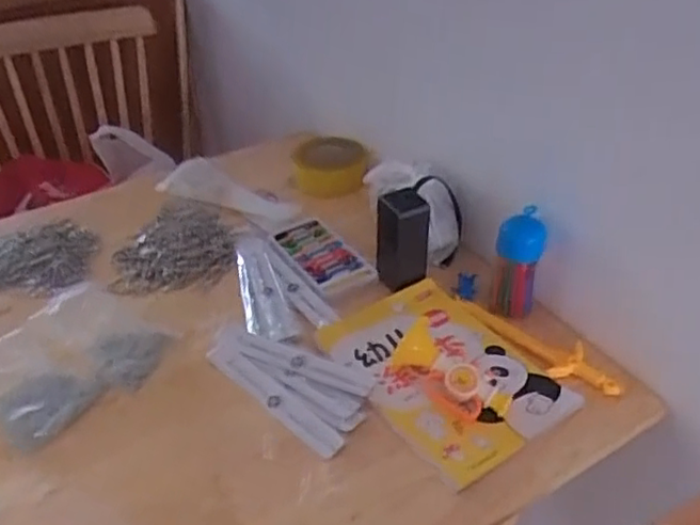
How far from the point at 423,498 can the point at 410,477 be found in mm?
25

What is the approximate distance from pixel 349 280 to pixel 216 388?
0.745ft

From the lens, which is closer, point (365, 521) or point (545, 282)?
point (365, 521)

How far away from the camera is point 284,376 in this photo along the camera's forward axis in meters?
0.79

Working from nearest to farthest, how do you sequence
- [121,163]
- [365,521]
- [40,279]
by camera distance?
[365,521]
[40,279]
[121,163]

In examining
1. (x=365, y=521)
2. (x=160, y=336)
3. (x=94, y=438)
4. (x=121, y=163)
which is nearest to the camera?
(x=365, y=521)

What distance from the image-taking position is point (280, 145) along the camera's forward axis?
1229mm

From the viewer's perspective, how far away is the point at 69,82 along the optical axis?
1.49 m

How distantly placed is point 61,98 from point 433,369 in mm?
1131

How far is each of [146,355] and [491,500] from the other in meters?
0.42

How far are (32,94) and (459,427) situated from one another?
1.21 m

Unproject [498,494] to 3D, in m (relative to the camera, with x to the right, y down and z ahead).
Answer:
(0.144, 0.224, 0.685)

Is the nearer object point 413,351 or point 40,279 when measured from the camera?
point 413,351

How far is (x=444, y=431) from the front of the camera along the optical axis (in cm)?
72.4

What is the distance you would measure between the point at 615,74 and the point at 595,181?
170 millimetres

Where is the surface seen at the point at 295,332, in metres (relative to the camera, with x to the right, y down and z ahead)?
(-0.065, 0.083, 0.844)

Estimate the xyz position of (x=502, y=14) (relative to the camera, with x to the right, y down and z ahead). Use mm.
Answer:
(158, -257, 734)

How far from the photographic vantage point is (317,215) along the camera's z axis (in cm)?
101.2

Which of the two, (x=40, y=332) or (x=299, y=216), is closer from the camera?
(x=40, y=332)

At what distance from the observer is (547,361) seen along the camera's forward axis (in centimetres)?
79.3

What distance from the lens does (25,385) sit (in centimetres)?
76.3

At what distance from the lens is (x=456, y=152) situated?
1116mm

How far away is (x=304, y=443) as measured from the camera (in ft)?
2.38
